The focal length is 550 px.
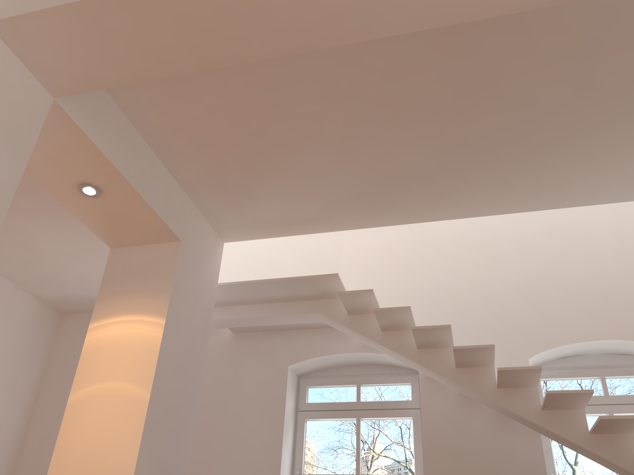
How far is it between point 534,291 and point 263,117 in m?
3.25

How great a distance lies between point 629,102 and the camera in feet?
11.1

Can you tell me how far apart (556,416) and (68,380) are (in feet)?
16.5

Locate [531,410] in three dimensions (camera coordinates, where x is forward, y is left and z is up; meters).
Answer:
(4.14, -1.62, -1.31)

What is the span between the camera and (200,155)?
3.99 meters

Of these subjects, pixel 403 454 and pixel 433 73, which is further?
pixel 403 454

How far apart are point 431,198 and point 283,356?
2.37 m

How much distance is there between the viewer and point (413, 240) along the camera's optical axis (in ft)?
19.5

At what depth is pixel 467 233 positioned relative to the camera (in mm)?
5829

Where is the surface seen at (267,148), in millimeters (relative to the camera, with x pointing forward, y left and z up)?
(3888, 353, 634)

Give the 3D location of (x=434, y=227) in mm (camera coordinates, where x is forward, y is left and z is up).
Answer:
(5966, -1275, 104)

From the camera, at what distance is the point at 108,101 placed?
138 inches

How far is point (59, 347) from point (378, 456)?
4.09 m

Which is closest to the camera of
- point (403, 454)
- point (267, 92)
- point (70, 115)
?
point (70, 115)

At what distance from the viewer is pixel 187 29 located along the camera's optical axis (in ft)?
8.48

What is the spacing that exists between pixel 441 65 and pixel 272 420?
3.68 metres

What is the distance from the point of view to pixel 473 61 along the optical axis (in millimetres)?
3161

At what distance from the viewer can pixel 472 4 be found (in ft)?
7.89

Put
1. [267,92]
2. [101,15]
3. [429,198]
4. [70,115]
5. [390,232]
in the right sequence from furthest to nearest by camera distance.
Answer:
[390,232] → [429,198] → [267,92] → [70,115] → [101,15]

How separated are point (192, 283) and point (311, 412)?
2.09 m

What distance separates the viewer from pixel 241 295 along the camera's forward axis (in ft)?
16.7

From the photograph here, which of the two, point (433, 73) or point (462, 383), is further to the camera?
point (462, 383)

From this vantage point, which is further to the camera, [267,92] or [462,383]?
[462,383]
